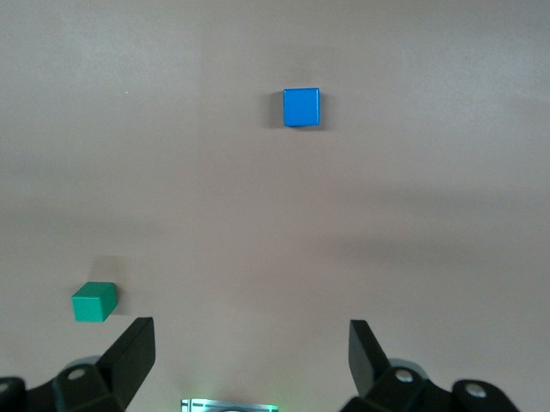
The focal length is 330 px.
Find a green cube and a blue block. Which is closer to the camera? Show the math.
Green cube: at (94, 302), depth ~ 54.9 cm
Blue block: at (301, 102), depth ~ 45.2 cm
Comparison: 45.2 < 54.9
Closer to the camera: blue block
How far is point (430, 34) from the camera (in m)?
0.47
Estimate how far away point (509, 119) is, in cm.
50.7
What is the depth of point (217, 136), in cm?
51.7
